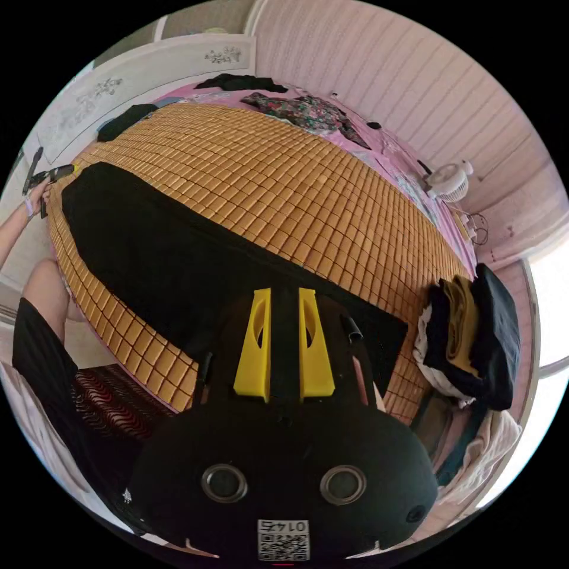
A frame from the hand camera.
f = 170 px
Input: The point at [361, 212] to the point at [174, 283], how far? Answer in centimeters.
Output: 40.6 cm
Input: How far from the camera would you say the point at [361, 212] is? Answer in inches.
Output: 13.6 in
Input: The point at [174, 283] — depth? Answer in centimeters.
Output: 21.6 cm
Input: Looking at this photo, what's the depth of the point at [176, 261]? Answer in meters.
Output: 0.226 m
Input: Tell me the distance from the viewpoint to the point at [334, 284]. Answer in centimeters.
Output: 27.1 cm
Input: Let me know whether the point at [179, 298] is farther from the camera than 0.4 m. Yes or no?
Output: No
